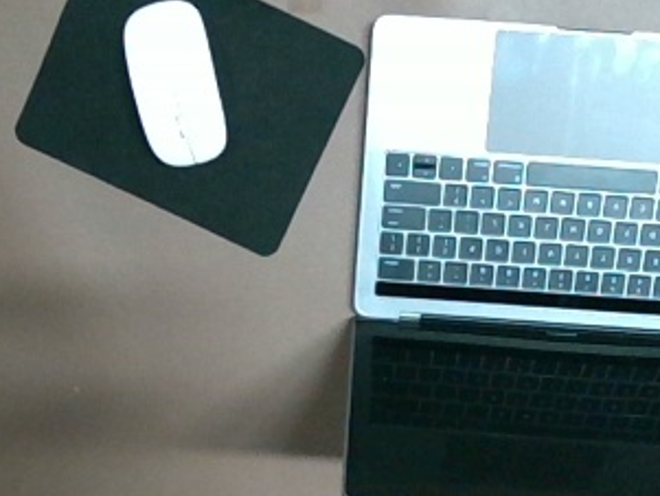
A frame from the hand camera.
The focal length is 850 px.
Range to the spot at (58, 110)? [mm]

612 millimetres

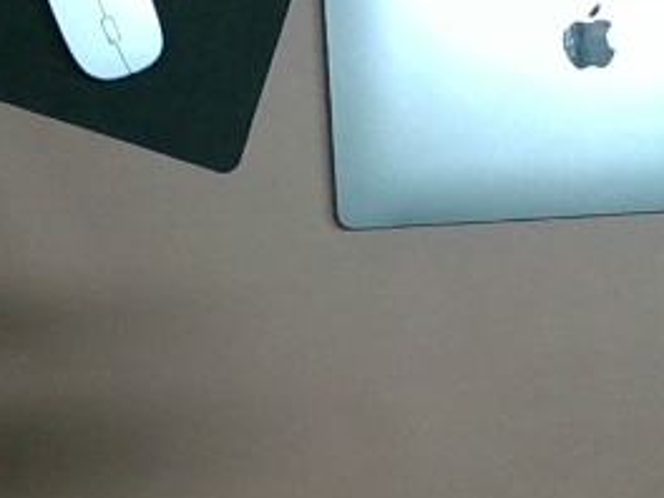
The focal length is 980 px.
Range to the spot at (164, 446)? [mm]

623 millimetres

